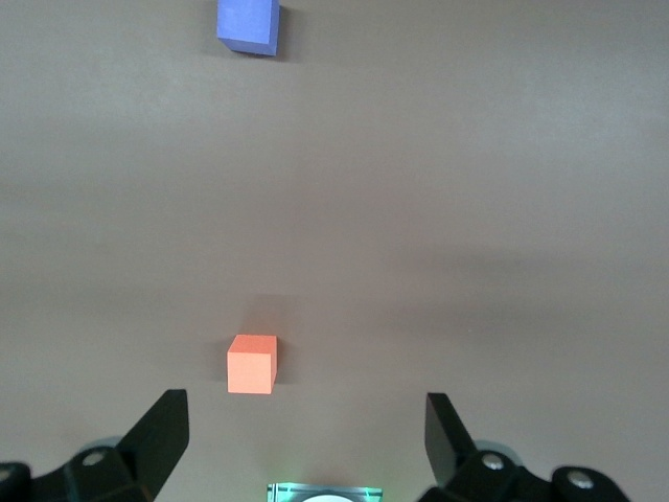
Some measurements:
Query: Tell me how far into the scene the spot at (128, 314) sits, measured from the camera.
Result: Around 60.3 centimetres.
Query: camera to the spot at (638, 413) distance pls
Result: Around 65.5 centimetres.
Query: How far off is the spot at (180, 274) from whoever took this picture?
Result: Around 58.9 centimetres.
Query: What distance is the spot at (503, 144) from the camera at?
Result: Around 55.1 centimetres.
